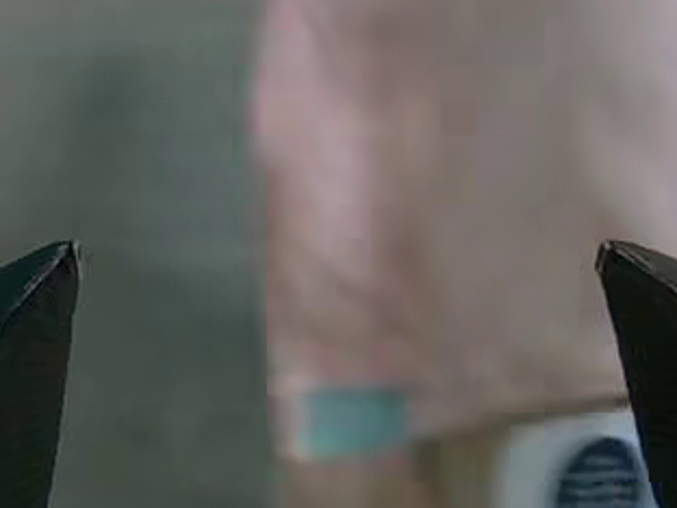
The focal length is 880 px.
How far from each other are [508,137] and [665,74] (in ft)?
0.112

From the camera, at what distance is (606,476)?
9.37 inches

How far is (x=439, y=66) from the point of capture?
19.1cm

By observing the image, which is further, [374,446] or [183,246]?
[183,246]

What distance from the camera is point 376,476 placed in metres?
0.258

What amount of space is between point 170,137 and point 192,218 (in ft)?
0.272

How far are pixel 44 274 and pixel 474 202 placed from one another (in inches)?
4.68

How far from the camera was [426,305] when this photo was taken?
20.8 centimetres

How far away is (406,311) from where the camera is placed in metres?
0.210

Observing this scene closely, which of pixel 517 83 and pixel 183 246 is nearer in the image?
pixel 517 83

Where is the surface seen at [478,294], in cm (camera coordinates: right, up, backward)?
(3.2, -0.9, -20.6)

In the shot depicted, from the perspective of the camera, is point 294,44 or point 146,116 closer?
point 294,44

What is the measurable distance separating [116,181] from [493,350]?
66.2 centimetres

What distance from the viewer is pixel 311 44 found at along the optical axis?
19.6 centimetres

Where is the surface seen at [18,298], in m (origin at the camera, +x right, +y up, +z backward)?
(-0.033, -0.005, -0.089)

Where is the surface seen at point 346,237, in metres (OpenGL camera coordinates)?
(0.002, 0.004, -0.205)

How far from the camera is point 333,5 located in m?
0.193

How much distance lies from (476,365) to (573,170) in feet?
0.176

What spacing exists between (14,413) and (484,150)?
0.132 meters

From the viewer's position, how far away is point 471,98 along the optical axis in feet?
0.627

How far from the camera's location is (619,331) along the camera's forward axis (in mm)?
114
